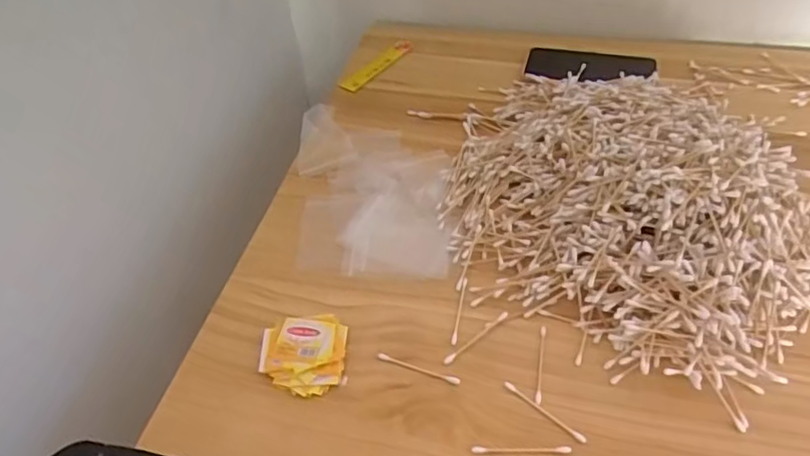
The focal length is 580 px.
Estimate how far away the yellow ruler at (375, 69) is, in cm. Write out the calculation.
Opposite edges: (344, 89), (410, 43)
Real size ≈ 11.2 cm
Size in pixels = √((410 − 344)² + (89 − 43)²) = 80 px
Distance = focal length × real size / size in pixels = 580 × 11.2 / 80 = 81.2 cm
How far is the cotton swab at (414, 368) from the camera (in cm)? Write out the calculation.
Opposite edges: (376, 355), (460, 383)
Real size ≈ 7.2 cm
Size in pixels = √((460 − 376)² + (383 − 355)²) = 89 px
Distance = focal length × real size / size in pixels = 580 × 7.2 / 89 = 46.9 cm
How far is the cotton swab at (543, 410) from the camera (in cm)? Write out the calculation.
Opposite edges: (503, 382), (586, 442)
Real size ≈ 7.9 cm
Size in pixels = √((586 − 503)² + (442 − 382)²) = 102 px
Distance = focal length × real size / size in pixels = 580 × 7.9 / 102 = 44.9 cm
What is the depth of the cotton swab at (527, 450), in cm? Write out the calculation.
Opposite edges: (470, 449), (572, 449)
Real size ≈ 7.4 cm
Size in pixels = 572 − 470 = 102 px
Distance = focal length × real size / size in pixels = 580 × 7.4 / 102 = 42.1 cm
